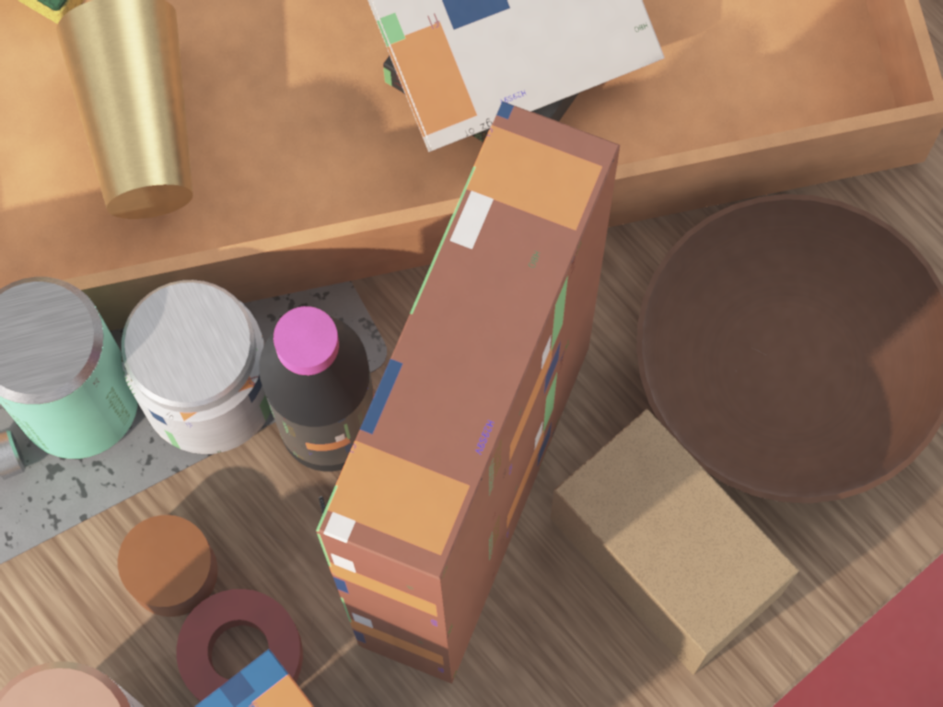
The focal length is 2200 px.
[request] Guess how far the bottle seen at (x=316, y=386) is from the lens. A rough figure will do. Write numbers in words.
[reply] one hundred six centimetres
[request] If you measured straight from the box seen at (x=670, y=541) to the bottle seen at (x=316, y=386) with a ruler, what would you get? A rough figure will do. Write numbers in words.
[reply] twenty centimetres
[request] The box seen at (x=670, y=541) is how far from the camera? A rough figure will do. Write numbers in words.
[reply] one hundred eleven centimetres
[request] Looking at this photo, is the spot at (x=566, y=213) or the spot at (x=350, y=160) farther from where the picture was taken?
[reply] the spot at (x=350, y=160)
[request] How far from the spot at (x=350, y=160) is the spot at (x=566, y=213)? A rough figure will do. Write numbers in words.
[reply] thirty-five centimetres
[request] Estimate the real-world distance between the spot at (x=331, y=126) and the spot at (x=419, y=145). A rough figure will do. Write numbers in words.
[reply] five centimetres
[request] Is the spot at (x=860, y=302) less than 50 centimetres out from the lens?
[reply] no
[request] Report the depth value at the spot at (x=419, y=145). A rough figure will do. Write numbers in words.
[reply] one hundred twenty-four centimetres
